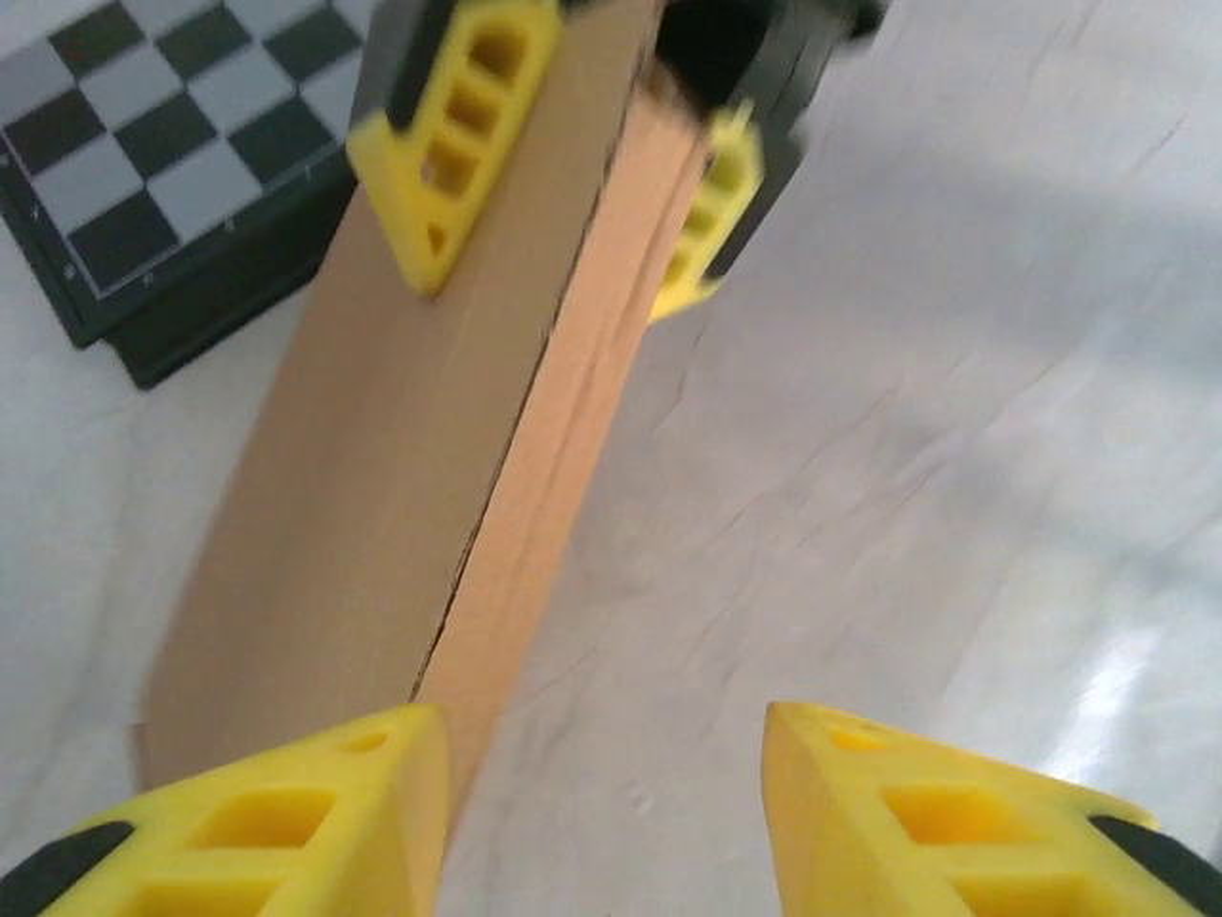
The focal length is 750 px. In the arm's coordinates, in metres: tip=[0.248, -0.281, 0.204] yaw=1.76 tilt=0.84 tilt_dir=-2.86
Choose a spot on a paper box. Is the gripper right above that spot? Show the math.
Paper box: pixel (384, 461)
Spot straight below the gripper: (659, 757)
Gap right in the image: about -0.054 m
Gap up in the image: about 0.060 m
Image right, in the arm's axes = (cos(yaw), sin(yaw)) = (cos(1.76), sin(1.76)) = (-0.188, 0.982)
Image up, in the arm's axes = (-sin(yaw), cos(yaw)) = (-0.982, -0.188)
Move = gap right * image right + gap up * image up = -0.054 * (-0.188, 0.982) + 0.060 * (-0.982, -0.188) = (-0.049, -0.064) m
New position = tip + move = (0.248, -0.281) + (-0.049, -0.064) = (0.199, -0.345) m
Length of the move = sqrt((-0.049)^2 + (-0.064)^2) = 0.081 m
Lined up (within 0.02 m)? 0.081 >= 0.02, so no
